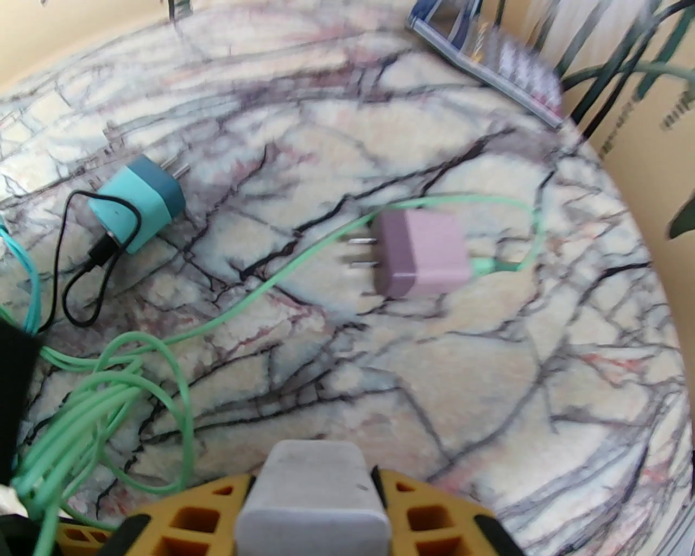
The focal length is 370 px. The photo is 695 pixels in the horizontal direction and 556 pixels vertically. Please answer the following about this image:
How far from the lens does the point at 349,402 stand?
169mm

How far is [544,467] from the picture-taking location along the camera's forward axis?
155 millimetres

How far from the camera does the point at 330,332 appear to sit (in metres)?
0.182

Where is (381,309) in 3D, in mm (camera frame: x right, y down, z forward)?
(36, 14, 188)

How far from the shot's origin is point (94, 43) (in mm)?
293

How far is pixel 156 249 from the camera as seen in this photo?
195mm

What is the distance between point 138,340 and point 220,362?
0.047 metres

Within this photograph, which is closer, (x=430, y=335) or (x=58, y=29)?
(x=430, y=335)

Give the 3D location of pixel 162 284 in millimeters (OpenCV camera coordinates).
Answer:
(-82, 2, 187)

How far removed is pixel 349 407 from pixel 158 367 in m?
0.098

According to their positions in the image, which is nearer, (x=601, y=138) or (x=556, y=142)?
(x=556, y=142)

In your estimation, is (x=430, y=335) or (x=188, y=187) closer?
(x=430, y=335)

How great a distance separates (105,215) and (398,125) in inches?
7.96

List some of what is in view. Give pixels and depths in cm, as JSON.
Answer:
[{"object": "grey plug", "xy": [311, 472], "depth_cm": 8.1}]

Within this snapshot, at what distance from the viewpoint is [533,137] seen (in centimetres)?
25.1

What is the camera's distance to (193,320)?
181mm

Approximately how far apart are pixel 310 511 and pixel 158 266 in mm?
166

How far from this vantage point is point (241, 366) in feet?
0.570
